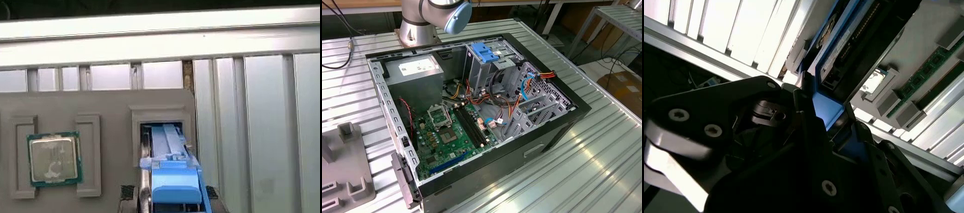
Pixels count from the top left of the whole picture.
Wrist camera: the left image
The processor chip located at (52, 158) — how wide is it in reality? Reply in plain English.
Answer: Maybe 3.6 cm.
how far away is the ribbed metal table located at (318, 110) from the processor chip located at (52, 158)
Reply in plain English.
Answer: Roughly 20.7 cm in a straight line.
